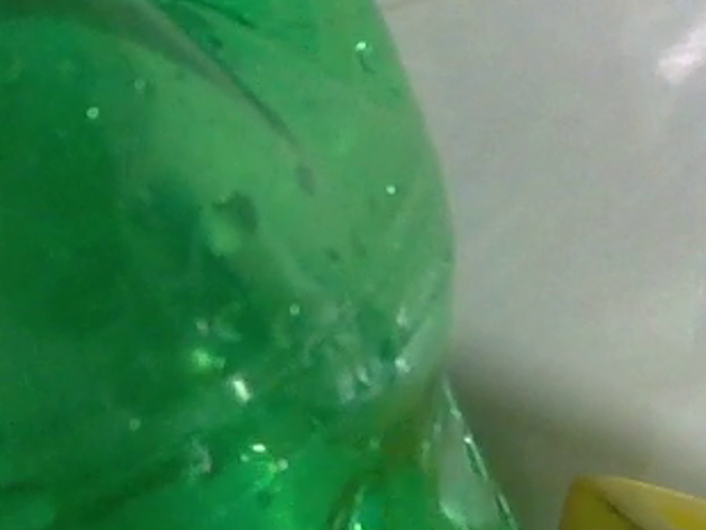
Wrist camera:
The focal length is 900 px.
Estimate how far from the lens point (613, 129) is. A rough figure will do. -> about 9 cm
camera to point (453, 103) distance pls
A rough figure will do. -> about 9 cm
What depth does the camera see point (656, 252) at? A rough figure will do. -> about 10 cm
